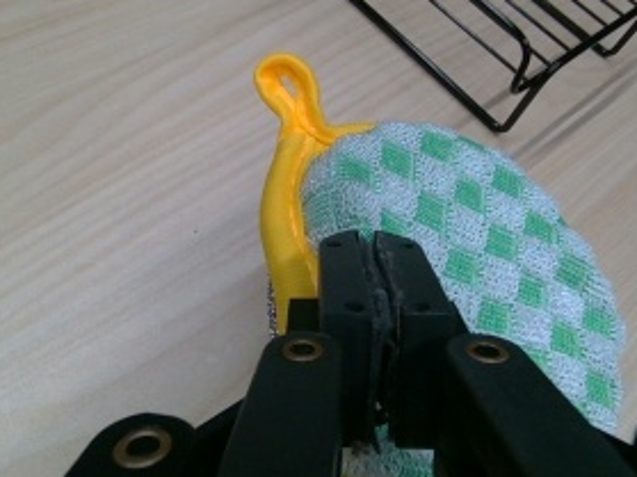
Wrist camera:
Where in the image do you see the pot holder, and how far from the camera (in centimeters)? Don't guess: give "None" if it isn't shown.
(480, 238), 14.5 centimetres
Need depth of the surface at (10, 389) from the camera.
Approx. 16.0 centimetres.
